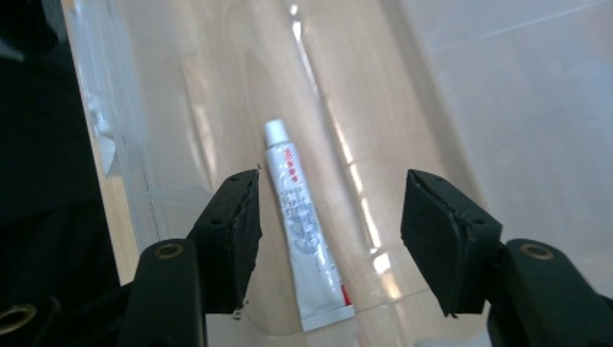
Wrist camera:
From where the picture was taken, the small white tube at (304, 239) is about 8 in away.
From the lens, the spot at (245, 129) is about 9 in away.
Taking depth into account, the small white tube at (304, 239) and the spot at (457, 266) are 5 in apart.
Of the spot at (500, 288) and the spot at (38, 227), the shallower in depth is the spot at (500, 288).
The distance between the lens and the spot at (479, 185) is 9 in.
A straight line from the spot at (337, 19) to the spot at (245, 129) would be 4 in long.
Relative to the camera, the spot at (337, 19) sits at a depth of 10 in.
